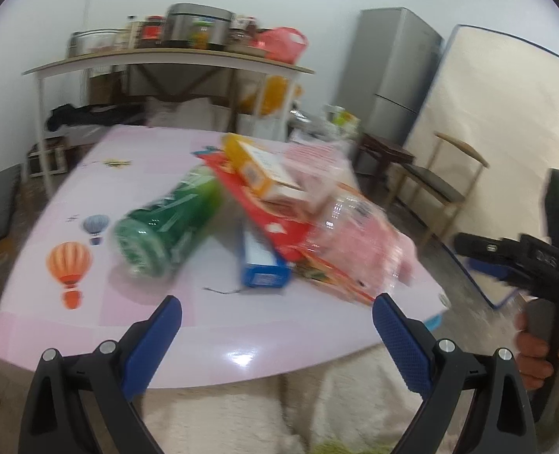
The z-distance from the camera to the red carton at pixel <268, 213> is 10.5 inches.
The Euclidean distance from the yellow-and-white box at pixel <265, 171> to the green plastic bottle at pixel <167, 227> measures 5.3 inches.
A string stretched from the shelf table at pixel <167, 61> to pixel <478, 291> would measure 79.1 inches.
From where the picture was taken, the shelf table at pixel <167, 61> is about 24.2 inches away.
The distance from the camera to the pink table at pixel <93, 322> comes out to 6.0 inches.
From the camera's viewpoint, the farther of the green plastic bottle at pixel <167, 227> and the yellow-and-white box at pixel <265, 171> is the yellow-and-white box.
